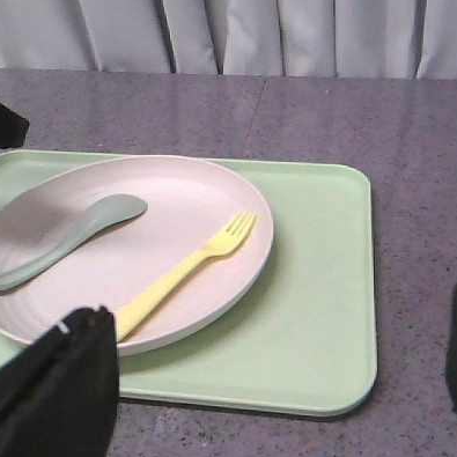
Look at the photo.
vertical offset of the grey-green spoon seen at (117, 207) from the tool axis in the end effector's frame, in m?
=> down by 0.111
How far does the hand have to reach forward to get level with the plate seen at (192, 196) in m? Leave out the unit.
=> 0.371
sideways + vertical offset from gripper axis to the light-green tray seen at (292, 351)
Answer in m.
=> right by 0.012, down by 0.157
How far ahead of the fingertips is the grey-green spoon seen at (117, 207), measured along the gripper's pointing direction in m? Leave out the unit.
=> 0.339
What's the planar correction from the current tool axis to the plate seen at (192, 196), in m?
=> left by 0.072, down by 0.112
